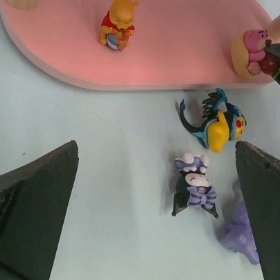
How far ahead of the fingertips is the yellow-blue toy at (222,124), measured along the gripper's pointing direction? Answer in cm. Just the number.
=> 10.2
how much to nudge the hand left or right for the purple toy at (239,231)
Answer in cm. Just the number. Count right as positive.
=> 8.2
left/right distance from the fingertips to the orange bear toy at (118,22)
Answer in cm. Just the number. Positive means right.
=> -3.4
